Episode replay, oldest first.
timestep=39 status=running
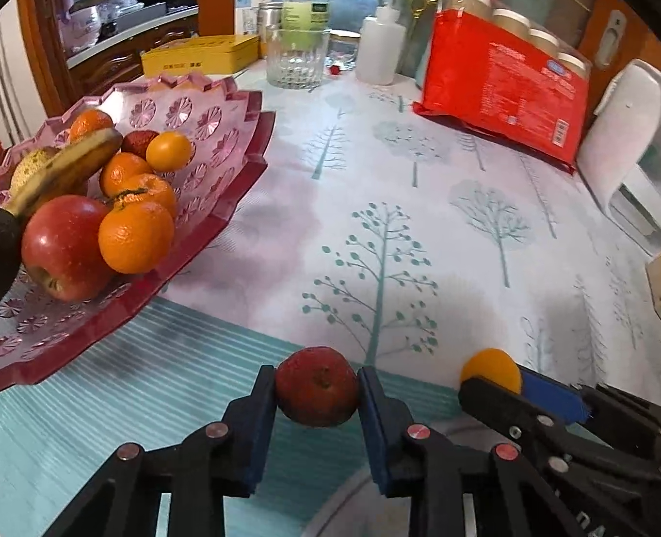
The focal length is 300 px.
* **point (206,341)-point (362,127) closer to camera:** point (206,341)
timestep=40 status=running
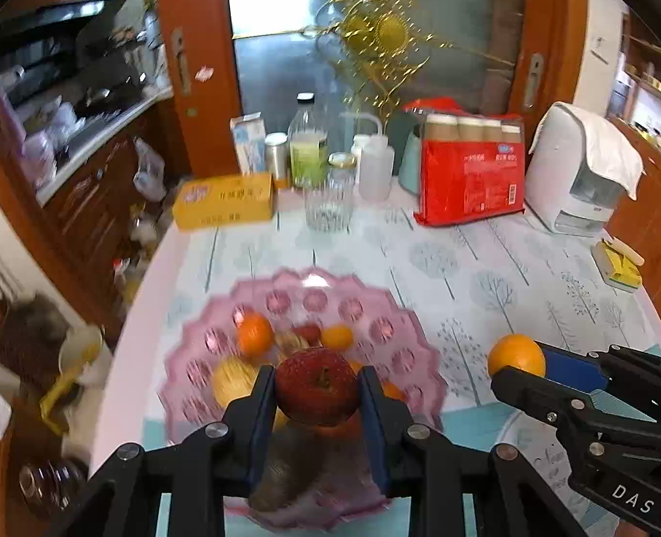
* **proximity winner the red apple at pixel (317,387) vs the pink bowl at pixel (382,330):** red apple
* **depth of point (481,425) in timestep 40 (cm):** 28.7
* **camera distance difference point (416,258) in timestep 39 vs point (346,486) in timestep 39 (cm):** 8.5
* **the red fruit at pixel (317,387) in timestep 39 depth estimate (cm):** 10.1
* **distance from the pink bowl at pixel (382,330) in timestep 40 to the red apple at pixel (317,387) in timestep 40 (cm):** 23.4
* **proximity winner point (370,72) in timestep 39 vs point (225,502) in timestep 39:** point (225,502) in timestep 39
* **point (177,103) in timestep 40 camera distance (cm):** 51.7
